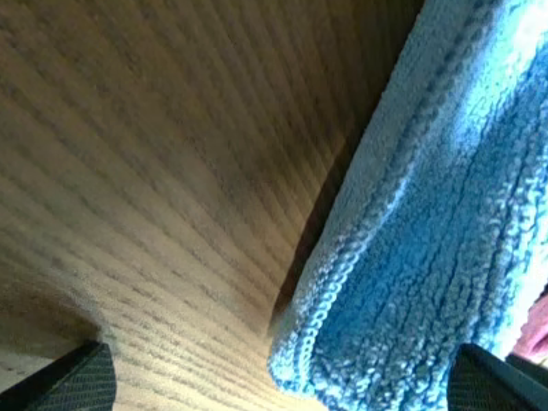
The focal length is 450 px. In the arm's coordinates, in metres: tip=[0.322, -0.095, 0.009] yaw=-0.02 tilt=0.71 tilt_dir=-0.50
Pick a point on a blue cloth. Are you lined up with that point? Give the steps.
Blue cloth: at (501, 120)
Going straight down, the gripper lands at: (213, 291)
Gap right in the picture ~ 0.072 m
Gap up in the picture ~ 0.031 m
Picture right, in the arm's axes = (cos(yaw), sin(yaw)) = (cos(-0.02), sin(-0.02)) = (1.000, -0.020)
Picture up, in the arm's axes = (-sin(yaw), cos(yaw)) = (0.020, 1.000)
Move = gap right * picture right + gap up * picture up = 0.072 * (1.000, -0.020) + 0.031 * (0.020, 1.000) = (0.073, 0.030) m
Goal = tip + move = (0.322, -0.095) + (0.073, 0.030) = (0.395, -0.065) m
Distance to move = sqrt(0.073**2 + 0.030**2) = 0.079 m
Lined up (within 0.02 m)? 0.079 >= 0.02, so no
